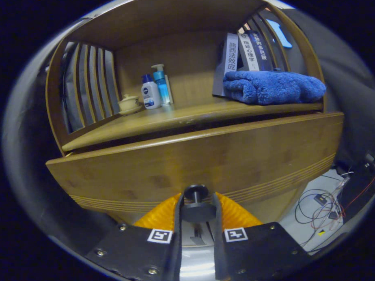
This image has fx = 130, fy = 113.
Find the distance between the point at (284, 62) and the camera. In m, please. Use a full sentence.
Relative to the camera, the point at (284, 62) sits at a depth of 0.20 m.
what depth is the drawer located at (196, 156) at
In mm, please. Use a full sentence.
Measured from the camera, the drawer located at (196, 156) is 127 mm away.
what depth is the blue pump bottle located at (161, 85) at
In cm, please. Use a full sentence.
The z-distance from the camera to the blue pump bottle located at (161, 85) is 41 cm.
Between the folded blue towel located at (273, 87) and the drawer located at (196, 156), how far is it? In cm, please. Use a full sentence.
The actual distance between the drawer located at (196, 156) and the folded blue towel located at (273, 87) is close to 14 cm.
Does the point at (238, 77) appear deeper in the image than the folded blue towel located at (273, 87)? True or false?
True
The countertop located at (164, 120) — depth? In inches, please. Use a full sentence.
The distance between the lens and the countertop located at (164, 120) is 7 in.
